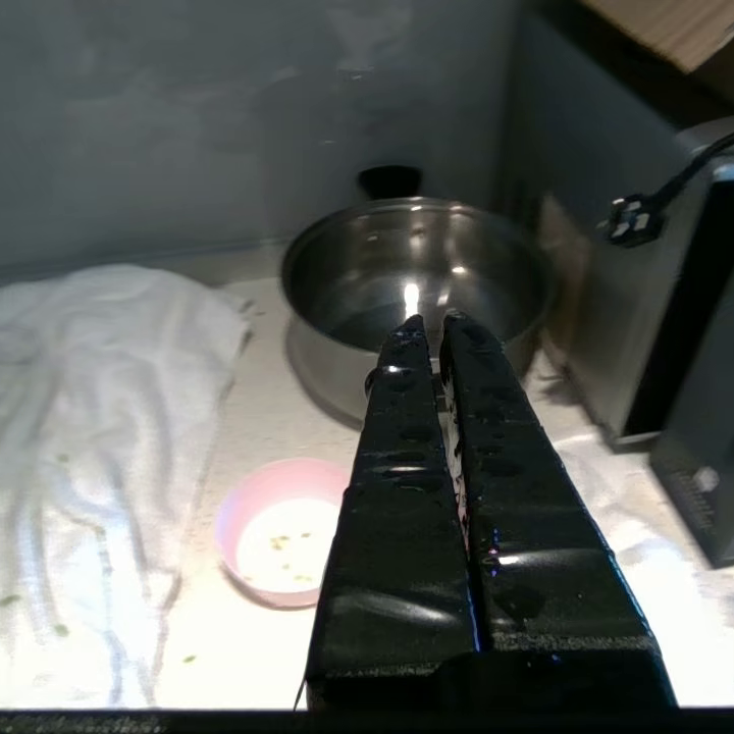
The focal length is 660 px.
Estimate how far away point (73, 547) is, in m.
0.479
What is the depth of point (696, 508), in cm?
50.7
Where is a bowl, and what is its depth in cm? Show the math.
Location: (279, 511)
Opposite edges: (256, 599), (293, 459)
Size in the image = √((293 − 256)² + (599 − 459)²) = 145 px
Physical size ≈ 11.2 cm
Distance from the camera = focal length × physical size / size in the image = 660 × 11.2 / 145 = 51.0 cm
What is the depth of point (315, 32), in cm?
63.2
